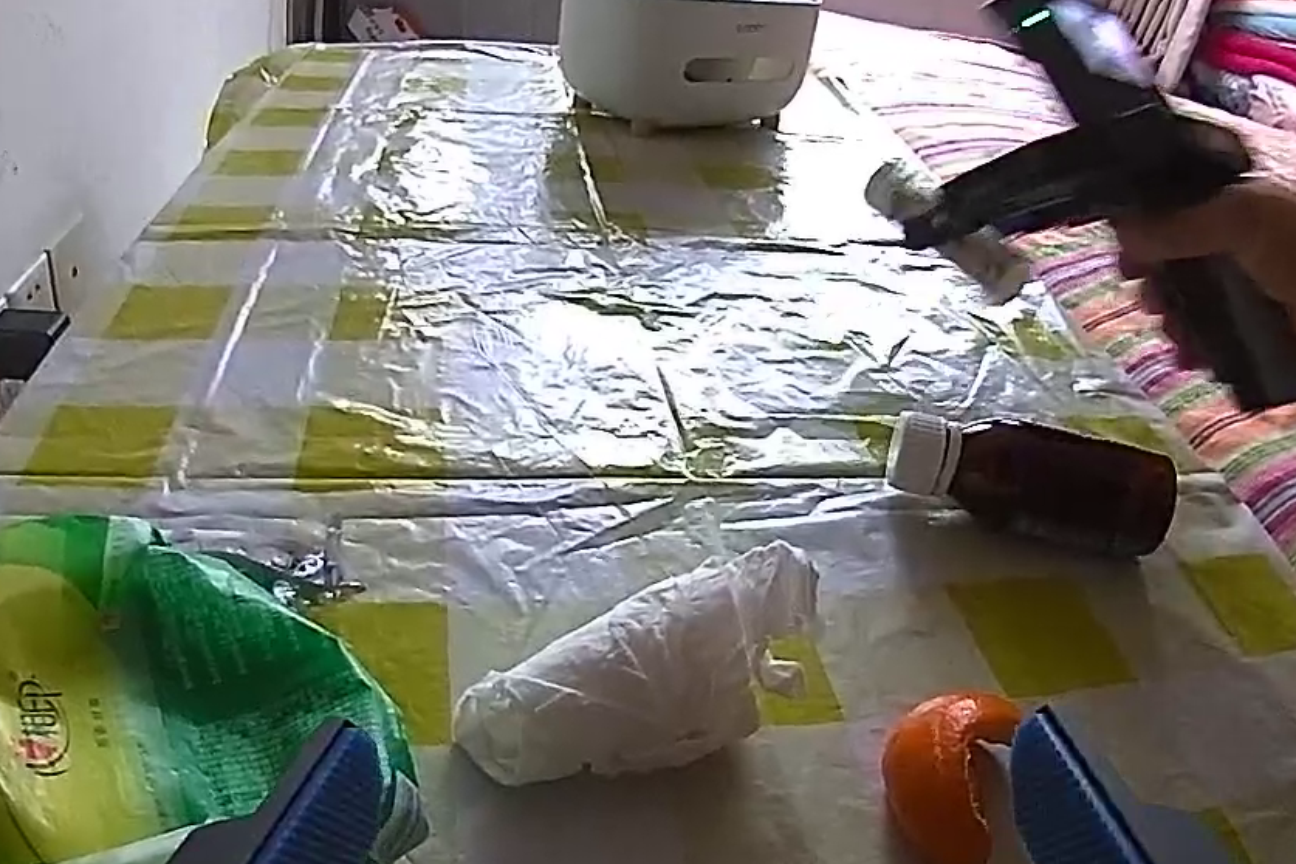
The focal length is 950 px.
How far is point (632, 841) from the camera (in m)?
0.227
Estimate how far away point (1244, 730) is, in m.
0.283
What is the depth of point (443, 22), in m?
1.960
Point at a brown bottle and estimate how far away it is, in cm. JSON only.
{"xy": [1035, 480], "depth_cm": 34.2}
